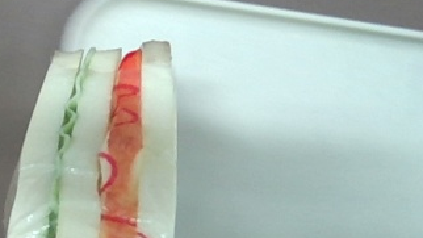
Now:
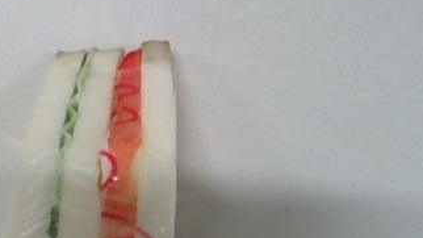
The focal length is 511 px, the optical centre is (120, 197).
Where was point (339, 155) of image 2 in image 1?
out of view
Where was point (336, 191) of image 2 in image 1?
out of view
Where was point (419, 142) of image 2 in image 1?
out of view
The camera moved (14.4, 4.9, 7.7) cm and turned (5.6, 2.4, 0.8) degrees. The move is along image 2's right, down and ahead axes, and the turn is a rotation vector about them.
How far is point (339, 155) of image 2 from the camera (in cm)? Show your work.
In image 1: out of view, so can't triangulate
Depth ~ 21.0 cm
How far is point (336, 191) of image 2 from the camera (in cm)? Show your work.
In image 1: out of view, so can't triangulate
Depth ~ 21.3 cm
